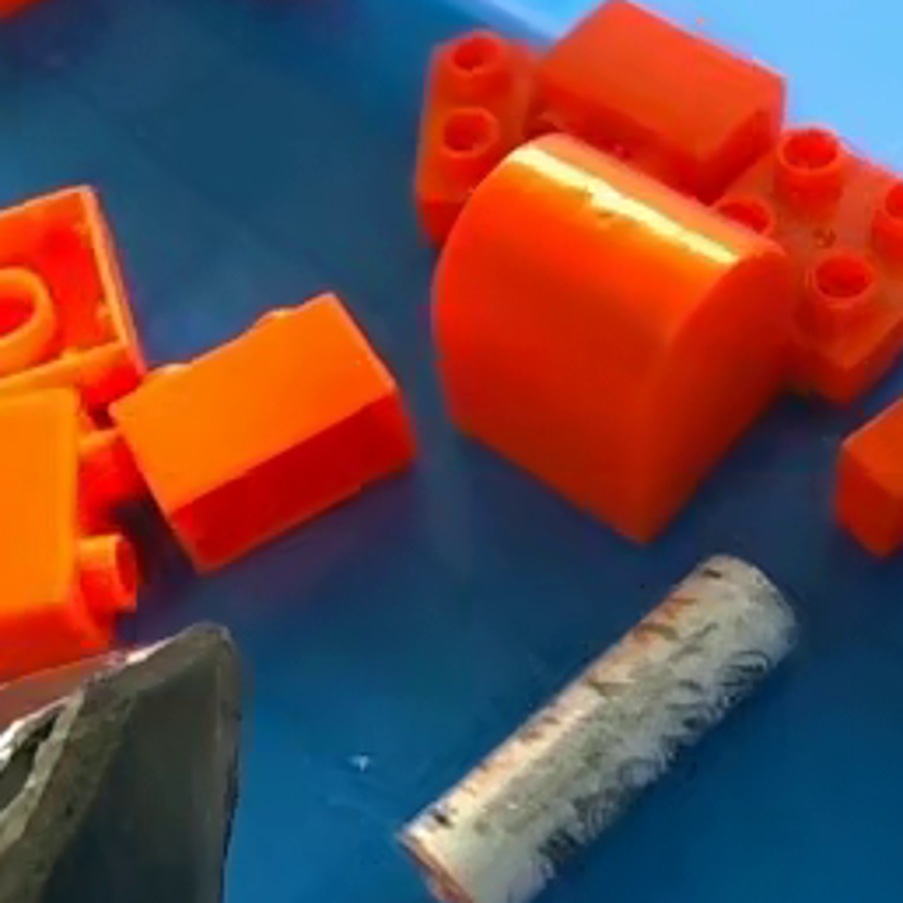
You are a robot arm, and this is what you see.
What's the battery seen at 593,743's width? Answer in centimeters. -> 1.3 centimeters.
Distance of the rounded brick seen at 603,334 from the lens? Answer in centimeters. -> 14.8 centimeters.
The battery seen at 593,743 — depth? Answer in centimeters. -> 14.4 centimeters.
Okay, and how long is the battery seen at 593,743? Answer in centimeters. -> 4.9 centimeters.
